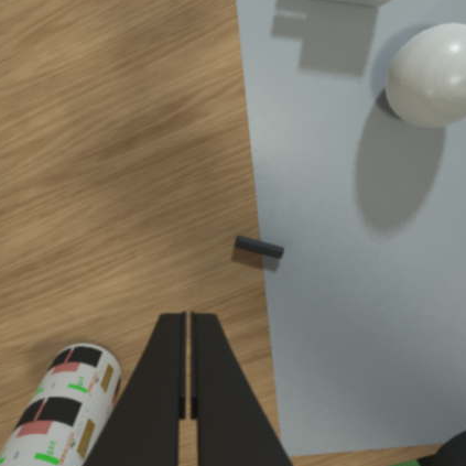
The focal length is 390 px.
- The can @ (56, 427): how far in front of the fingers, along the direction the hand points?
- 6.3 cm
- Along the approach vector, what's the offset from the TCP to the driver bit @ (259, 247)?
- 13.9 cm
- up or down in the cam view to aim at the ball @ (443, 75)
- Up
